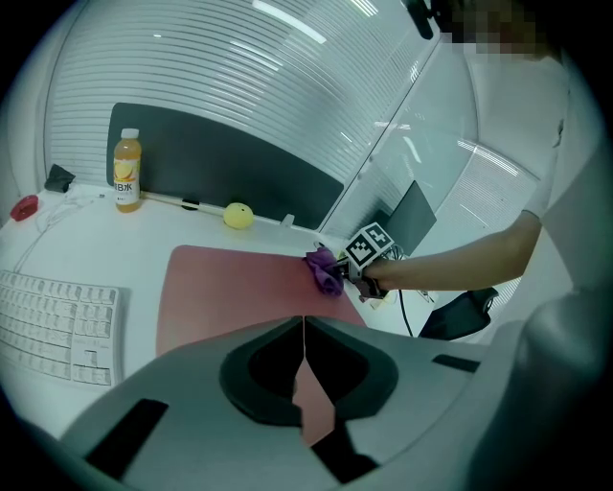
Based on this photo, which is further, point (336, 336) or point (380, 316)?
point (380, 316)

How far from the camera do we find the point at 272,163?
39.2 cm

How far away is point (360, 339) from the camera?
66 mm

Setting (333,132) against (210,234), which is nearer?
(210,234)

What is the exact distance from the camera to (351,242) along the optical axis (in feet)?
0.985

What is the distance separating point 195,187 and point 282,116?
0.329 m

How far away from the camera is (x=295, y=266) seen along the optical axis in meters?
0.409

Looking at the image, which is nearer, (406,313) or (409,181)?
(406,313)

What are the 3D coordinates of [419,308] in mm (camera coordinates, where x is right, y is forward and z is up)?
(620, 622, -332)

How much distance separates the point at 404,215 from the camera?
656 millimetres

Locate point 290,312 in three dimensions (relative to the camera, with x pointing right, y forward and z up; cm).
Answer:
(-2.7, 28.2, -13.5)

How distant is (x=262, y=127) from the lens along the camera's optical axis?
34.5 centimetres

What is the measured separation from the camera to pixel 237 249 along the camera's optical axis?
1.126 ft

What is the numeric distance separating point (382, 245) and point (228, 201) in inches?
17.64

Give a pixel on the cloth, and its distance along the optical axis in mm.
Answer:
[326,271], 409 mm

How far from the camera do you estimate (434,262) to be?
0.664ft

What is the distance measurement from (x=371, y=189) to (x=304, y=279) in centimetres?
57.8

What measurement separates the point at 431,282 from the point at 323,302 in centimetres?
24.2
